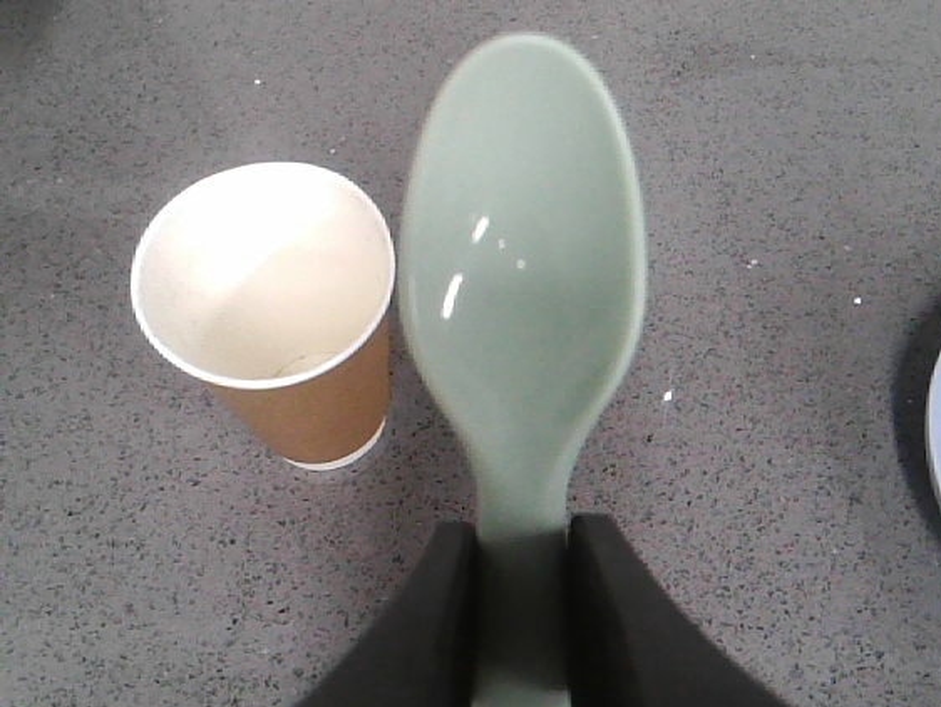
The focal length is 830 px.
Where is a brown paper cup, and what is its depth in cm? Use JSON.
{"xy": [277, 309], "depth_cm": 34.9}
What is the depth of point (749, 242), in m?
0.451
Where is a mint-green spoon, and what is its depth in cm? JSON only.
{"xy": [523, 270], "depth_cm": 14.2}
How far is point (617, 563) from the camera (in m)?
0.101
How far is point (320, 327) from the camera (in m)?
0.365
